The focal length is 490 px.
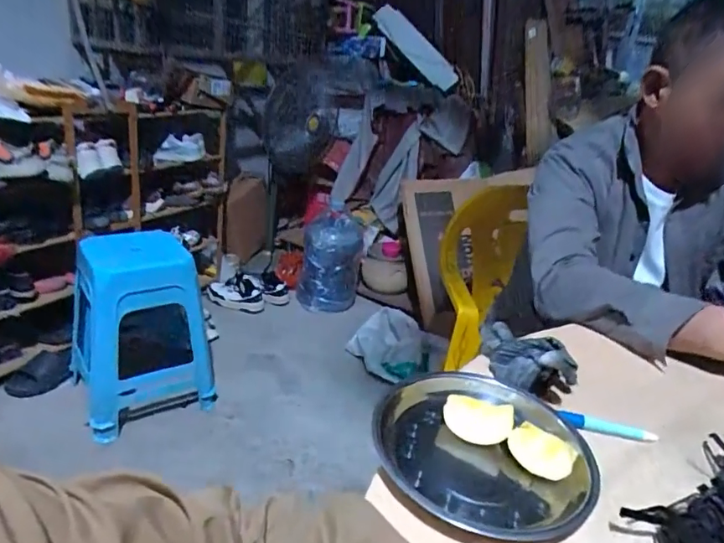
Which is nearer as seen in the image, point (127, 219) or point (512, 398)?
point (512, 398)

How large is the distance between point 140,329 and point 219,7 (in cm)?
138.9

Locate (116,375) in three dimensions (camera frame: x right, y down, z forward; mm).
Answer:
(-736, 312, 1473)

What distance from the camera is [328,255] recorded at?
2315 millimetres

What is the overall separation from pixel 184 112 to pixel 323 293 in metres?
1.01

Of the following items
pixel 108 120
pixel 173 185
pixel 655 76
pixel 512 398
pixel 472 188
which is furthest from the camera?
pixel 472 188

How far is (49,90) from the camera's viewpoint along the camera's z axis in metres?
1.58

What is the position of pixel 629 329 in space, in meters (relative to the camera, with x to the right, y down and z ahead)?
(0.363, 0.079, 0.667)

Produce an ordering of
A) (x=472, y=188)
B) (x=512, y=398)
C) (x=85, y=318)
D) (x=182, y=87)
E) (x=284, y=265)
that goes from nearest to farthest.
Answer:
(x=512, y=398) → (x=85, y=318) → (x=182, y=87) → (x=472, y=188) → (x=284, y=265)

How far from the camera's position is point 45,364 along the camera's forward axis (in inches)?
69.39

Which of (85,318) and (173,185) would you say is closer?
(85,318)

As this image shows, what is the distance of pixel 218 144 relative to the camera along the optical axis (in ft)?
8.03

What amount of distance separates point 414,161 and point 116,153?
1.57 meters

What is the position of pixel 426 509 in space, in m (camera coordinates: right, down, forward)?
(0.047, 0.174, 0.360)

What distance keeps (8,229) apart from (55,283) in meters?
0.28

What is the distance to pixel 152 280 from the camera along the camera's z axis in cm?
143.2

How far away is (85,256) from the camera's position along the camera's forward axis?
4.960 feet

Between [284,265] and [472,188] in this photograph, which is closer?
[472,188]

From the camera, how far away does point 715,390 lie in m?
0.58

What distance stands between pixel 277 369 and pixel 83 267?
0.83 metres

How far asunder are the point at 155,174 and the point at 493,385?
2032 millimetres

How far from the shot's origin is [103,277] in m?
1.45

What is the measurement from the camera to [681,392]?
0.57m
